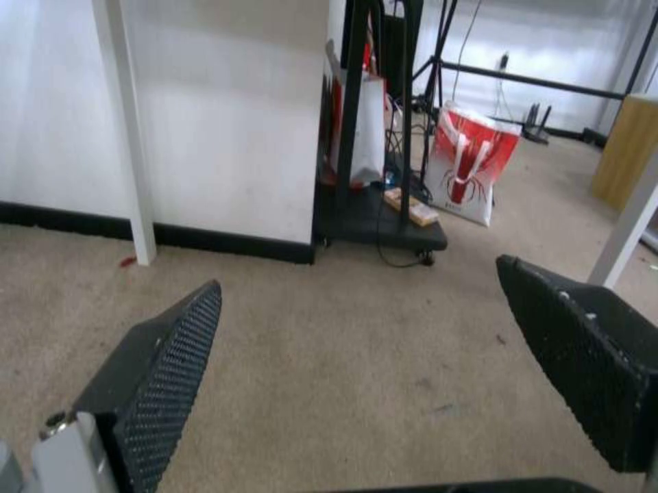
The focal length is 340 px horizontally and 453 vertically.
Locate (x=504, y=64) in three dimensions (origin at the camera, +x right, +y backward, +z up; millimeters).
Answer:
(1422, -2710, 1164)

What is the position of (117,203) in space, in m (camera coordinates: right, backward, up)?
(-0.571, -0.887, 0.102)

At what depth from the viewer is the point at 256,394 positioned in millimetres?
631

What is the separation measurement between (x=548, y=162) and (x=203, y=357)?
2.674 metres

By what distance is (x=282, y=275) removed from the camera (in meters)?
0.904

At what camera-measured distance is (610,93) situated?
2.612 meters

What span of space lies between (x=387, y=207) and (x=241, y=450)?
29.96 inches

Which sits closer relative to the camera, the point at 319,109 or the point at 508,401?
the point at 508,401

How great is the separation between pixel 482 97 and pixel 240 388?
288.4 centimetres

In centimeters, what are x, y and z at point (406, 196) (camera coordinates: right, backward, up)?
(23.1, -102.4, 13.0)

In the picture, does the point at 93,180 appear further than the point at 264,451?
Yes

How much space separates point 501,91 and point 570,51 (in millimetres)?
563

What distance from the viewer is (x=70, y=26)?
725 millimetres

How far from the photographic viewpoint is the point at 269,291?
2.799 feet

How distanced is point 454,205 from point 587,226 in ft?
2.290

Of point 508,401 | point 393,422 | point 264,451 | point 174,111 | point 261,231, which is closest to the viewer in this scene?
point 264,451

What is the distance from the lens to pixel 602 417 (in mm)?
75

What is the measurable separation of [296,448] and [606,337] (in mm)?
556

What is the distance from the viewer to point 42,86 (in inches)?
30.35

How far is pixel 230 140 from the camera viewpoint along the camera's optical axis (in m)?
0.825

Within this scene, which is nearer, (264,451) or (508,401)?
(264,451)

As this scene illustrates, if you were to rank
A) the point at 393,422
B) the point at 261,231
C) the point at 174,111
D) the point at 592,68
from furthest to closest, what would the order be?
the point at 592,68 > the point at 261,231 > the point at 174,111 > the point at 393,422

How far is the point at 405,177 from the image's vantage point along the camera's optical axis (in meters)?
1.002
